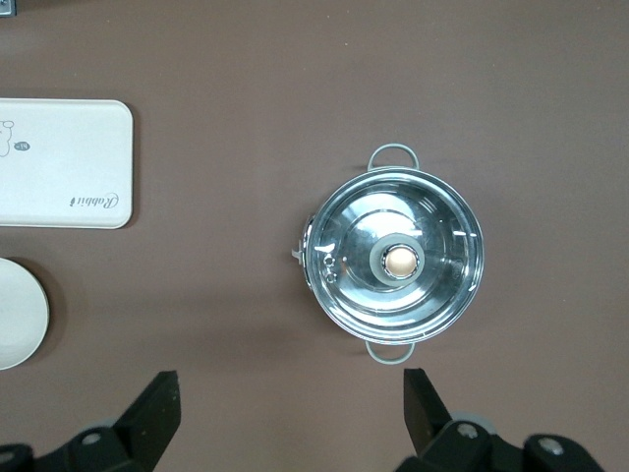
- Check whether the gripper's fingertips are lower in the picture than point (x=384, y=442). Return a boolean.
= False
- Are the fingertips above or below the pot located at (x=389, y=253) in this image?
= Below
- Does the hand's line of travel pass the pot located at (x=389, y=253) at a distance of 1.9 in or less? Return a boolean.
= False
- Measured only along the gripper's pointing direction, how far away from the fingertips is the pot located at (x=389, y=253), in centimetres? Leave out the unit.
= 30.7
